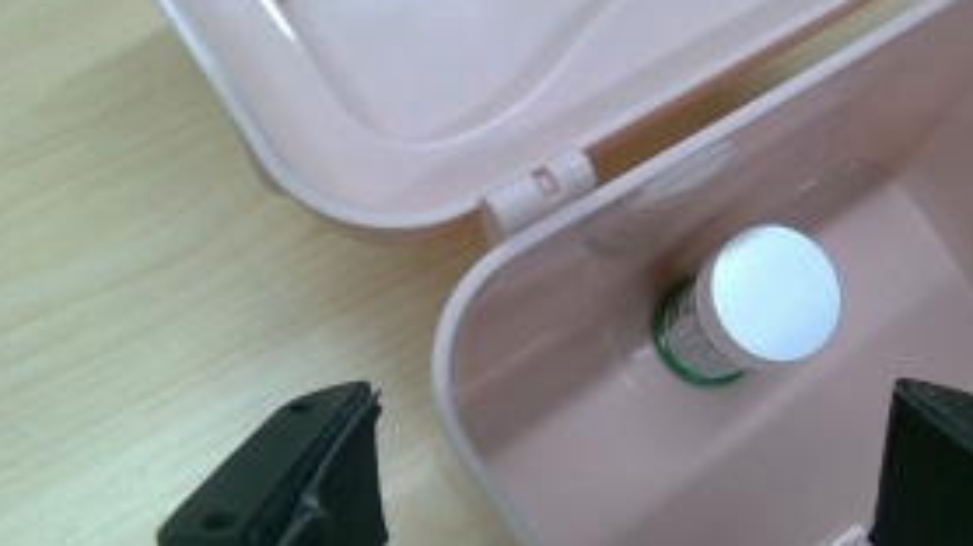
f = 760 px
Input: Suppose the white-capped jar got nudged directly toward the lid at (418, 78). Would it move to the left or right in the image?
[A] left
[B] right
Output: A
Input: From the camera's view, to catch the lid before it topples sideways into the white-capped jar, put the support on its right or left side?
[A] left
[B] right
Output: B
